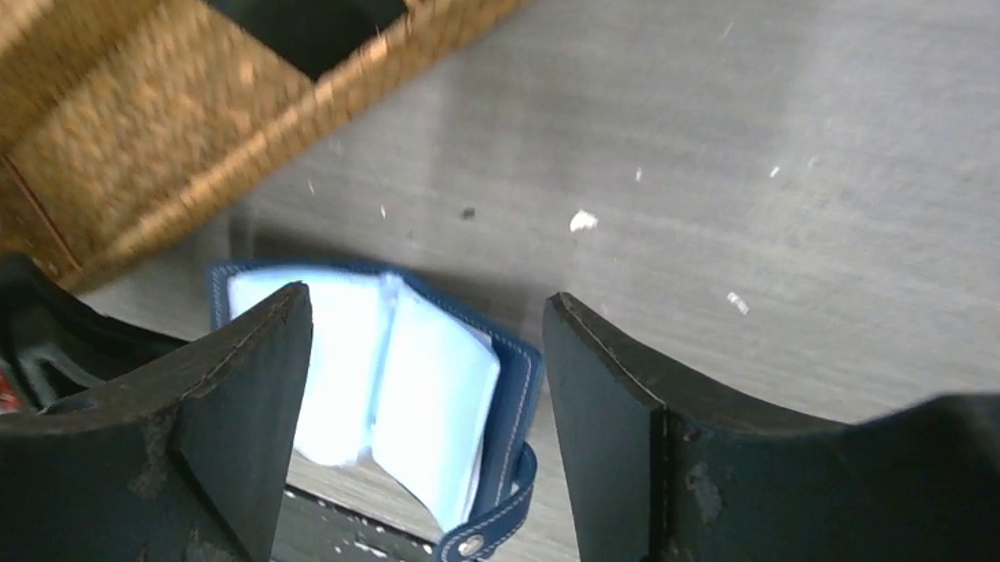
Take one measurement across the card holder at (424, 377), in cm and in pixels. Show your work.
True span ~ 14.8 cm
Opposite edges: (242, 262), (532, 490)
Span in pixels = sqrt((532 - 242)**2 + (490 - 262)**2) = 369 px
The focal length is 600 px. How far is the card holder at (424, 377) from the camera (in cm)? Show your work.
Depth = focal length * true span / span in pixels = 600 * 14.8 / 369 = 24.1 cm
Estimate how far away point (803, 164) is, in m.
0.201
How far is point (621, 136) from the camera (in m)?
0.216
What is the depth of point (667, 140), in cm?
21.2
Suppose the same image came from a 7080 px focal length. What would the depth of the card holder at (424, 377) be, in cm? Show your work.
Depth = focal length * true span / span in pixels = 7080 * 14.8 / 369 = 284.0 cm
